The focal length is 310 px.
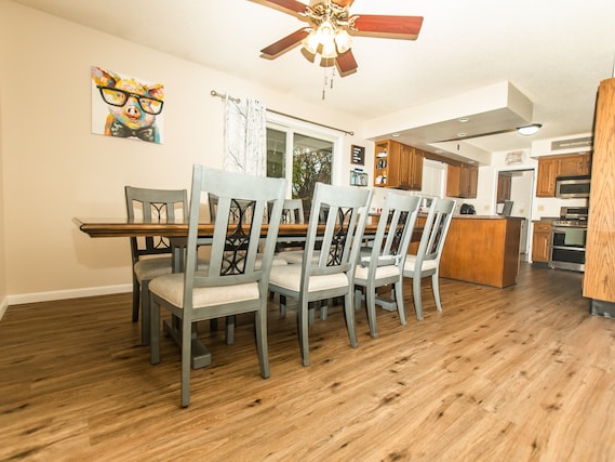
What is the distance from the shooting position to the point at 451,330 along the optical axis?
7.42ft

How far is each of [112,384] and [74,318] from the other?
46.3 inches

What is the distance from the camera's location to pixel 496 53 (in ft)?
9.54

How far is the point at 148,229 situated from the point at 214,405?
0.81 meters

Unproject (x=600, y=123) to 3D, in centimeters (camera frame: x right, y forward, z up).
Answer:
(257, 263, 94)

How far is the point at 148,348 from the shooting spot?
6.02ft

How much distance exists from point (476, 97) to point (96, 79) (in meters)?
4.09

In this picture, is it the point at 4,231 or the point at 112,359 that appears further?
the point at 4,231

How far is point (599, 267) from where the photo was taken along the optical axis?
265cm

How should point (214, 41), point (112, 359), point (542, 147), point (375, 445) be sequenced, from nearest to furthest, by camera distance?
point (375, 445) < point (112, 359) < point (214, 41) < point (542, 147)

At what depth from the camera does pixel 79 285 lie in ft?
9.40

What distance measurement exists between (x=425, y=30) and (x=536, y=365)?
105 inches

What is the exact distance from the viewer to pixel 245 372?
62.5 inches

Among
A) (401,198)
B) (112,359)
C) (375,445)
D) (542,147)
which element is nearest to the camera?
(375,445)

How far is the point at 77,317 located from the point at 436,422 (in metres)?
2.50

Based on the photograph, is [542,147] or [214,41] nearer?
[214,41]

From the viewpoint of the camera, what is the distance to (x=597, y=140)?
266cm

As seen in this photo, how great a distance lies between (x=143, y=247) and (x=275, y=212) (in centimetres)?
228

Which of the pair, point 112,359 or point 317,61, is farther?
point 317,61

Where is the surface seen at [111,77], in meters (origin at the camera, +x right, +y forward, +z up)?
(-1.81, 2.88, 1.43)

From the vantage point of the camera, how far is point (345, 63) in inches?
98.1

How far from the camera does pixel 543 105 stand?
13.5ft

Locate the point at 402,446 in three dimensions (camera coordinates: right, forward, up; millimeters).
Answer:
(349, 1112, -786)
